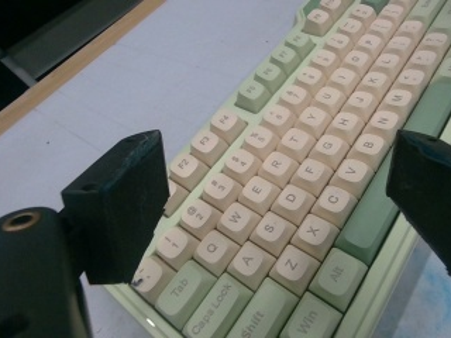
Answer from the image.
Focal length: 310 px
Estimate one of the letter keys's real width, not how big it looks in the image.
About 16 mm, judging by the image.
